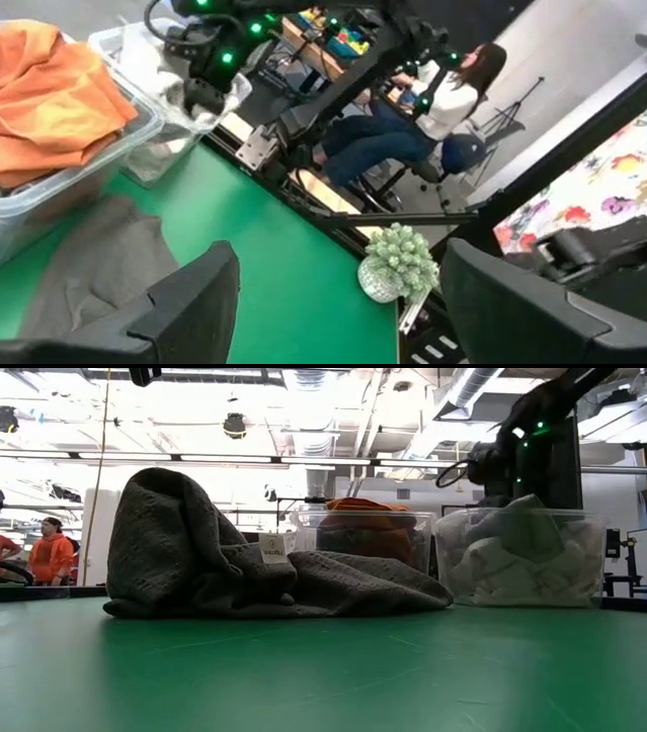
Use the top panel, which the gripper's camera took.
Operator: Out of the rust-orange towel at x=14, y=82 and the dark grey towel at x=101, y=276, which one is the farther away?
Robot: the dark grey towel
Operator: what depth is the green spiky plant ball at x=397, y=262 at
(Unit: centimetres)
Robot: approx. 83.2 cm
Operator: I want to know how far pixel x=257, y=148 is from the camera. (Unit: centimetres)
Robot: approx. 84.4 cm
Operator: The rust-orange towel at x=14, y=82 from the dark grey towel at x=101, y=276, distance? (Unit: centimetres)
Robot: approx. 22.3 cm
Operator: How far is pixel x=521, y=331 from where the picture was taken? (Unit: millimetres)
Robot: approx. 73 mm
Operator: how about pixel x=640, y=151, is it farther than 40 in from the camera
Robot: yes
